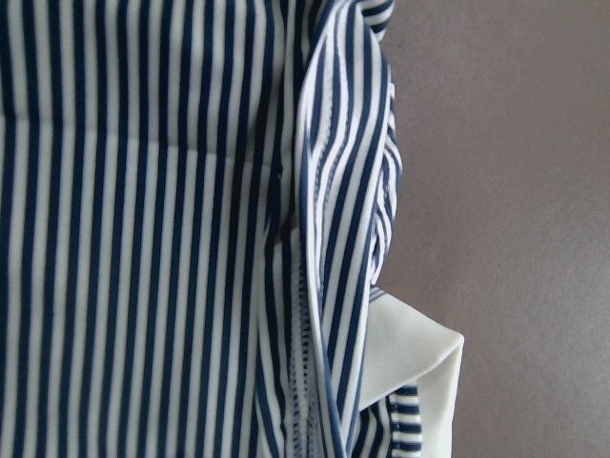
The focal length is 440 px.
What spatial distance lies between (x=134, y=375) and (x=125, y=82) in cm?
9.4

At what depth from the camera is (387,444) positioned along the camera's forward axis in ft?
0.531

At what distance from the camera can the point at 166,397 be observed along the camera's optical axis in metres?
0.147

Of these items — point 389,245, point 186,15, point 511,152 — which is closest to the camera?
point 186,15

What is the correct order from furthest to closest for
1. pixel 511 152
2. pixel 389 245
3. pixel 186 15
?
1. pixel 511 152
2. pixel 389 245
3. pixel 186 15

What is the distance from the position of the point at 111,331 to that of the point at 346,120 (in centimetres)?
10.2

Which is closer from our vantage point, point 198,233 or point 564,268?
point 198,233

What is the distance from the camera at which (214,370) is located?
0.151m

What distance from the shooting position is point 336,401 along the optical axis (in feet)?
0.487

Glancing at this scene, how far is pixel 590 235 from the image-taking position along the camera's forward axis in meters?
0.204

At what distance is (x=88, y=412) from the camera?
5.57 inches

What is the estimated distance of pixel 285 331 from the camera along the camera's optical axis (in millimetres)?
151

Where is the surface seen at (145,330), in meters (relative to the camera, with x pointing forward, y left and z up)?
(0.145, 0.053, -0.034)

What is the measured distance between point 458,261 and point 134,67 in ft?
0.466

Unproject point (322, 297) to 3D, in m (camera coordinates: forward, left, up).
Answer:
(0.147, -0.005, -0.023)

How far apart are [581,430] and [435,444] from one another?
0.096 m

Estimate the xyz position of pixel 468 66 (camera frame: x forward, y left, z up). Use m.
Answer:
(0.180, -0.066, 0.066)

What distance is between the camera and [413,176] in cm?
17.6

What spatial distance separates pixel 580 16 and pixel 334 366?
18.6 cm

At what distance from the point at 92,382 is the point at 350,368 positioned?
84 millimetres

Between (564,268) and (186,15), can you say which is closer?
(186,15)

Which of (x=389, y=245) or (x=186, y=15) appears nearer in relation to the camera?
(x=186, y=15)

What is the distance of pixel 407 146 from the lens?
174 mm
